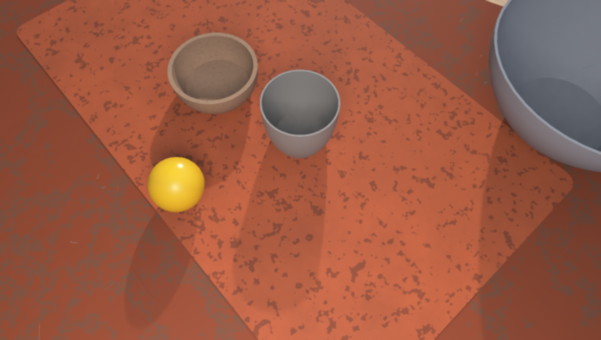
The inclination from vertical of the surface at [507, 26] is 24 deg.
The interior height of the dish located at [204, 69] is 3 cm.
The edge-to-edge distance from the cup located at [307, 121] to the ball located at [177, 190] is 8 cm.
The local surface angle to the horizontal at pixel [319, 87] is 87 deg.
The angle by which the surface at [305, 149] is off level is 83 deg.
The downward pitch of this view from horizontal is 64 deg.
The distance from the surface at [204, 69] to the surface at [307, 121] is 15 cm.
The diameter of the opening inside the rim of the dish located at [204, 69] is 9 cm.
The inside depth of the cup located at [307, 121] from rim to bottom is 7 cm.
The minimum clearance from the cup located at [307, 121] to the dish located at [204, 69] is 3 cm.
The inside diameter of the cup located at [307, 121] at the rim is 8 cm.
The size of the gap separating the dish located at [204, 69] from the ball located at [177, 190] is 7 cm.
